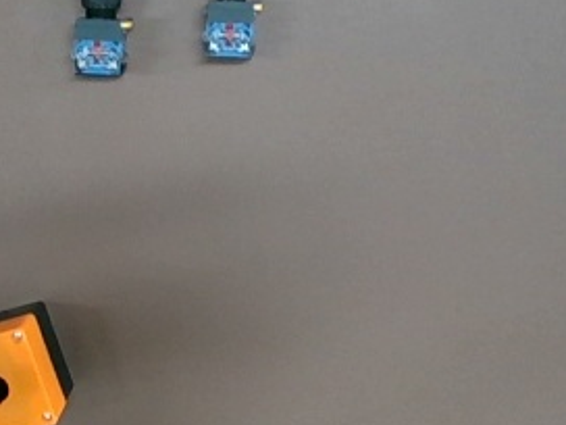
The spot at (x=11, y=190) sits 0.602 m from the camera.
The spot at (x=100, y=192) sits 0.606 m from the camera.
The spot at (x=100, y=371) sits 0.637 m from the camera.
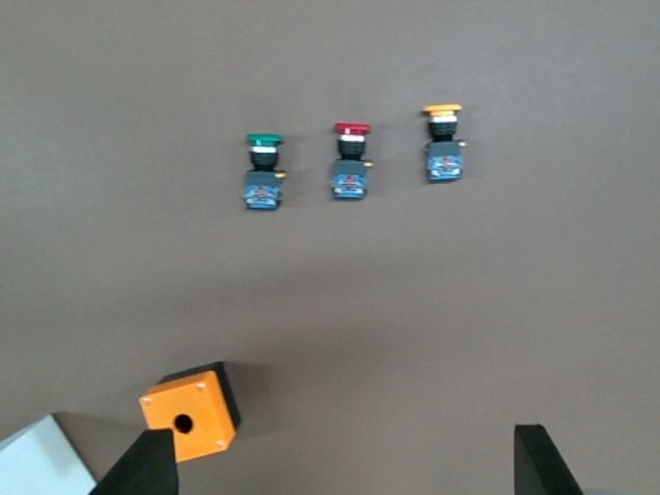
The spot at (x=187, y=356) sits 0.673 m from the camera.
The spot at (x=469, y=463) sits 0.656 m from the camera.
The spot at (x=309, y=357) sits 0.658 m from the camera.
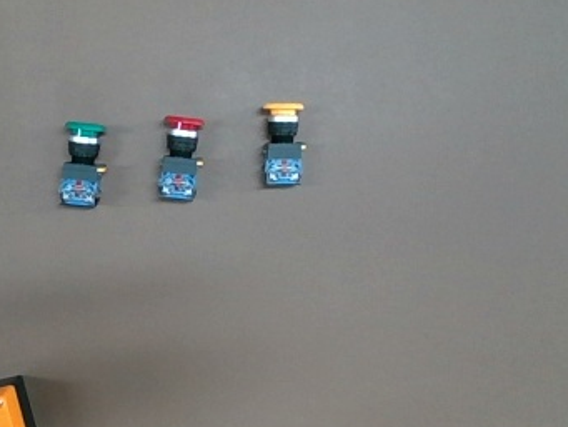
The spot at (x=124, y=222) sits 0.625 m from the camera.
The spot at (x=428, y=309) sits 0.675 m from the camera.
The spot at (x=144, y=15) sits 0.612 m from the camera.
